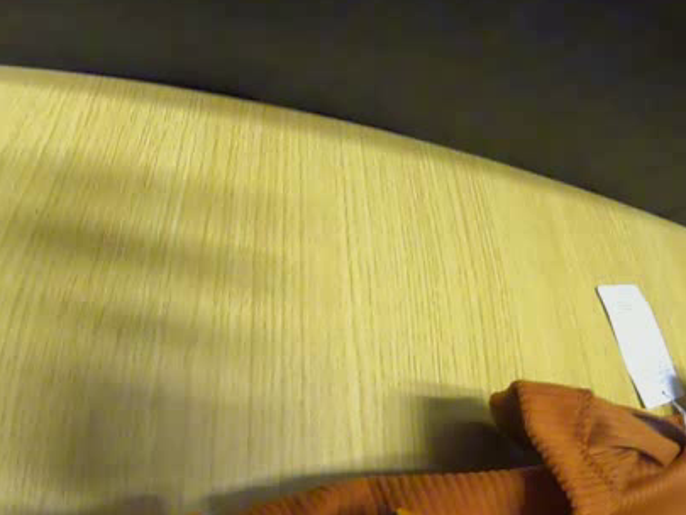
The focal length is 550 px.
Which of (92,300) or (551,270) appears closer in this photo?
(92,300)

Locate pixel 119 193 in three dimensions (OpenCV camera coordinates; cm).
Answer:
(-10.9, -3.7, 24.8)

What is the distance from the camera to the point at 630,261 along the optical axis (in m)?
0.37

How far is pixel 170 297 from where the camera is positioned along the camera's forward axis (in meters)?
0.24

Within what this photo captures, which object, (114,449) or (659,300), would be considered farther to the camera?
(659,300)

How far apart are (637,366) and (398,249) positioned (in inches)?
7.73

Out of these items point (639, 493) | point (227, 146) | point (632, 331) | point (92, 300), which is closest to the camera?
point (639, 493)

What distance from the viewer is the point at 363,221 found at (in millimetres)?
290

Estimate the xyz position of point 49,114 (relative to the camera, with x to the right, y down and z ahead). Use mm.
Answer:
(-153, -89, 248)

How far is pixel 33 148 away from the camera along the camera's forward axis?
239 millimetres

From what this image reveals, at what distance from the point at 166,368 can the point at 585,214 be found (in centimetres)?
30.2

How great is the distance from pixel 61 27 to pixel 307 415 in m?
0.23

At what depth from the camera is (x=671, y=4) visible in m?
0.18

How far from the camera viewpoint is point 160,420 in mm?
211

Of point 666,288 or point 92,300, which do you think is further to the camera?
point 666,288

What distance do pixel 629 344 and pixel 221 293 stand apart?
0.27 metres

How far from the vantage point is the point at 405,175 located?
1.021 feet

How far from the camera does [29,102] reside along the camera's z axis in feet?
0.80

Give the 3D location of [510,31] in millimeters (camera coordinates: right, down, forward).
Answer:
(73, -112, 209)

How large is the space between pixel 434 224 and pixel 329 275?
0.250 ft

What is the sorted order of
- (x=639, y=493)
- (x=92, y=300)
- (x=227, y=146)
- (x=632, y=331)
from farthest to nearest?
(x=632, y=331), (x=227, y=146), (x=92, y=300), (x=639, y=493)

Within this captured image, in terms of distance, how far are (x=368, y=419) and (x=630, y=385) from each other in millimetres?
197

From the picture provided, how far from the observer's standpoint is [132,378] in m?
0.22
